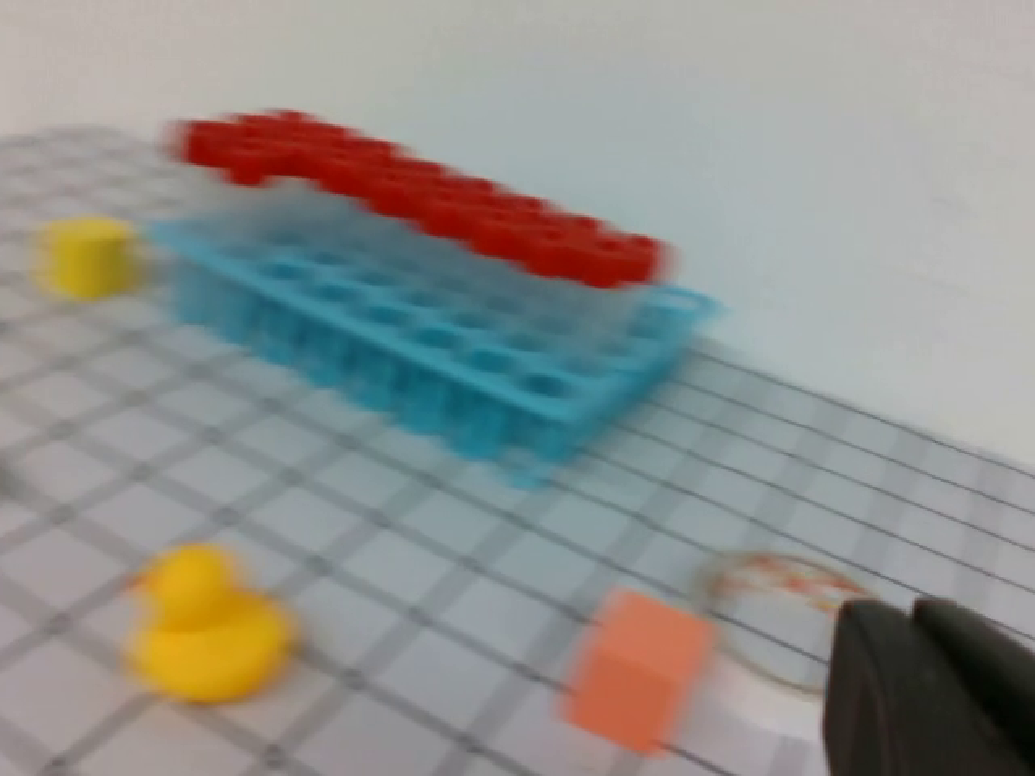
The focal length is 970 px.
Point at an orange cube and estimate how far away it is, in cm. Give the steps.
Location: (644, 655)
Opposite edges: (605, 737), (667, 607)
Apparent span = sqrt((667 - 605)^2 + (737 - 607)^2) = 144 px
True span: about 4.6 cm
Depth = focal length * true span / apparent span = 970 * 4.6 / 144 = 31.0 cm
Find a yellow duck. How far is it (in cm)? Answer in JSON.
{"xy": [214, 642], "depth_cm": 30.2}
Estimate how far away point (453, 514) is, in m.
0.402
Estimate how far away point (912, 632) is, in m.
0.102
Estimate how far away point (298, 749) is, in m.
0.292
